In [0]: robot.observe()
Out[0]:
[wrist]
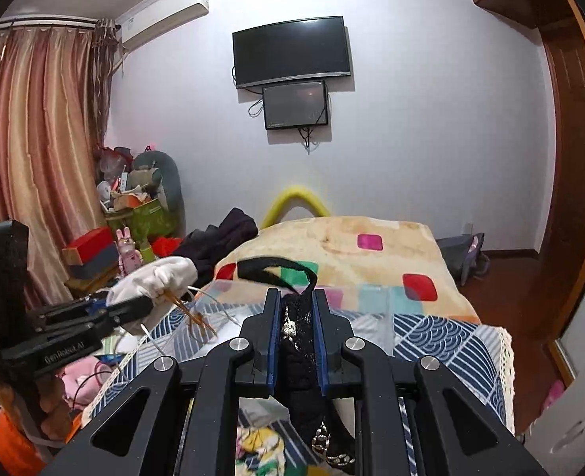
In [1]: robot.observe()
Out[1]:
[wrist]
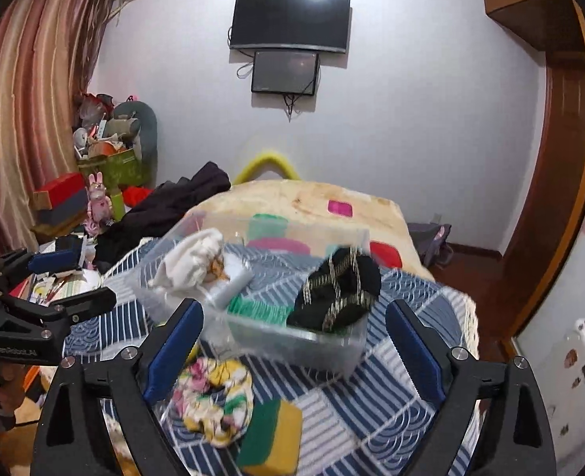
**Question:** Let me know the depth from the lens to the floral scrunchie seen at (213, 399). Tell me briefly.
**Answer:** Estimated at 17.3 centimeters.

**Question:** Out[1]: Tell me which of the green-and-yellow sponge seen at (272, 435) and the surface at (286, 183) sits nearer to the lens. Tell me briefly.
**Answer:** The nearer one is the green-and-yellow sponge seen at (272, 435).

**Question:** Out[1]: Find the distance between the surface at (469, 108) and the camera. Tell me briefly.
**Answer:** Roughly 119.3 centimeters.

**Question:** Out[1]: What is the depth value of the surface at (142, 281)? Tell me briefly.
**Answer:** 24.8 centimeters, roughly.

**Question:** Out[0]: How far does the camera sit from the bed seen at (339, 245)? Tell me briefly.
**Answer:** The bed seen at (339, 245) sits about 77.2 centimeters away.

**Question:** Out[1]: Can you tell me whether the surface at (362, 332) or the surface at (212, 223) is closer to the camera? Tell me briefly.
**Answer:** That would be the surface at (362, 332).

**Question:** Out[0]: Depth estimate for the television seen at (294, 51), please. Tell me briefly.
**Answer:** 117.6 centimeters, roughly.

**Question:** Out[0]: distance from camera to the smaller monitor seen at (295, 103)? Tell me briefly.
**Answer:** Somewhere near 131.6 centimeters.

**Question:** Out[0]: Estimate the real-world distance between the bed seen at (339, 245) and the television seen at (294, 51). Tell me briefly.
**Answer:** I'd say 123.3 centimeters.

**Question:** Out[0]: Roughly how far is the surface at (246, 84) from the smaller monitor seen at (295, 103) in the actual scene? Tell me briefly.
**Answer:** That's roughly 35.6 centimeters.

